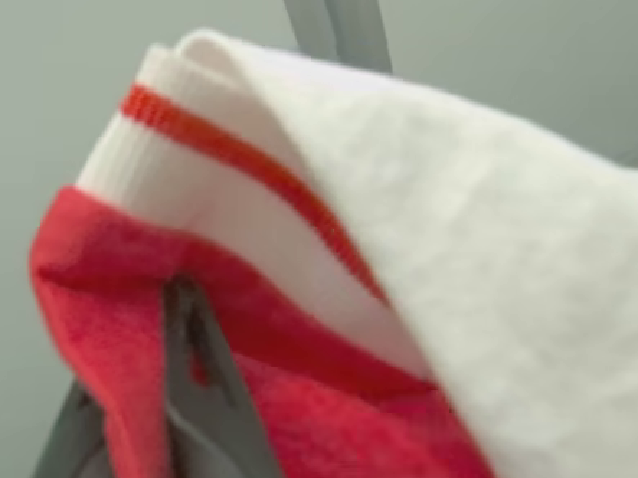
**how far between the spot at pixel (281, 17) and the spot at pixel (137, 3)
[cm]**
10.9 centimetres

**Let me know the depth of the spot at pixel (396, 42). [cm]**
58.9 centimetres

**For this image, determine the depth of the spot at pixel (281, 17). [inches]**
20.7 inches

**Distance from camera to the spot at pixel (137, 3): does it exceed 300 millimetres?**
Yes

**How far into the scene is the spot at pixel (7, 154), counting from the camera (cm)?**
45.9 centimetres

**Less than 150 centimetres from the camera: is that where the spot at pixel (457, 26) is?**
Yes

